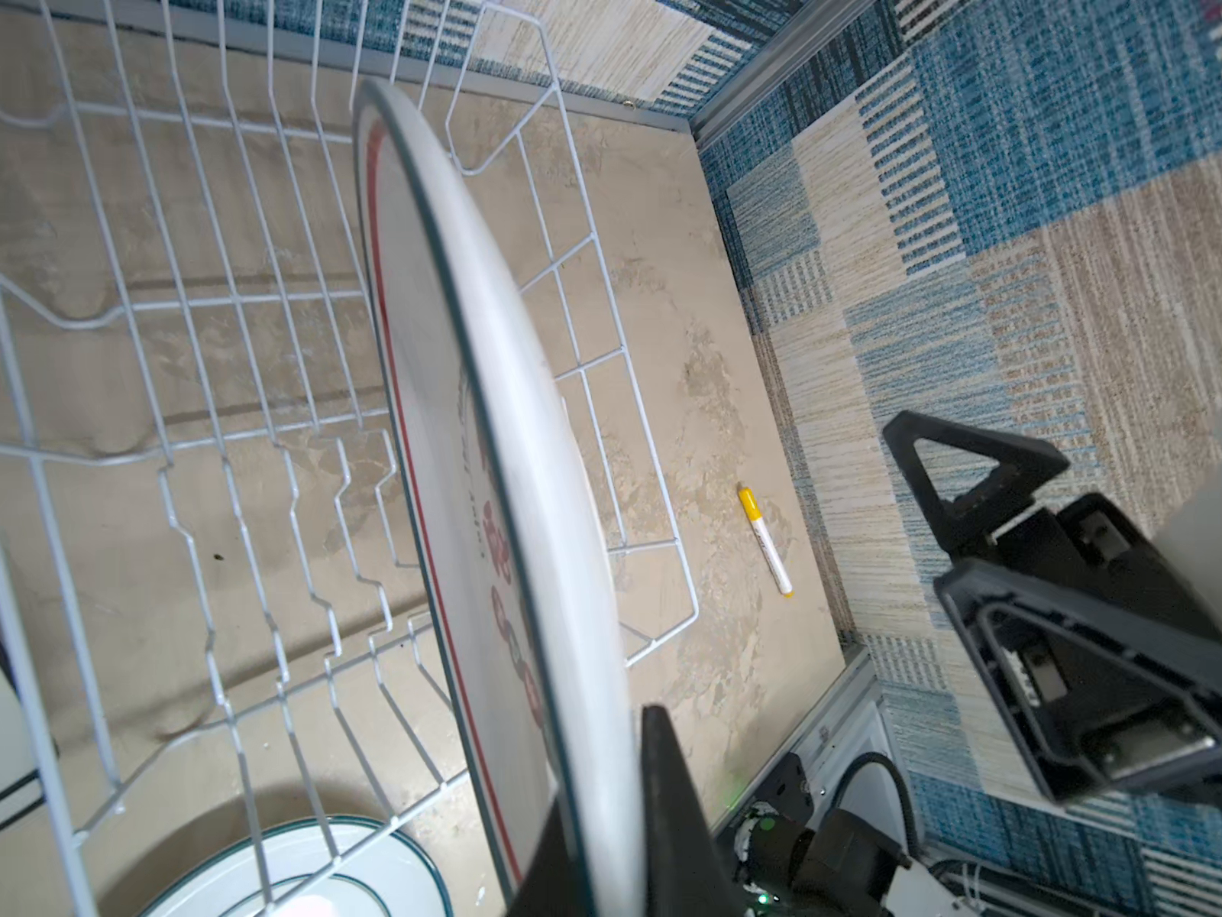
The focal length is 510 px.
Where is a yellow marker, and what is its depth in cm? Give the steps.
Pixel: (746, 494)
Opposite edges: (741, 485), (788, 596)
Span in pixels = sqrt((788 - 741)^2 + (596 - 485)^2) = 121 px
Physical span: about 14.2 cm
Distance from the camera = focal length * physical span / span in pixels = 510 * 14.2 / 121 = 59.9 cm
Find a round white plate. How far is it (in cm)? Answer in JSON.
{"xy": [502, 507], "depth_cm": 5.1}
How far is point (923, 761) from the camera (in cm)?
71.3
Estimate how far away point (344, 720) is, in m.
0.337
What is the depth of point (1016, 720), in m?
0.168
